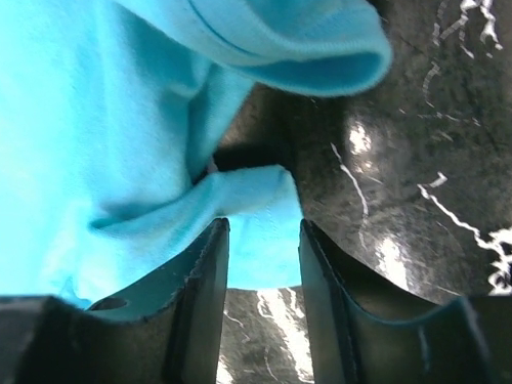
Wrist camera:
How far does the hand need to go straight ahead to be even with the cloth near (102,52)?
Answer:
~0.8 inches
Lateral offset direction of the cloth relative to the TCP: left or right?
Answer:
left
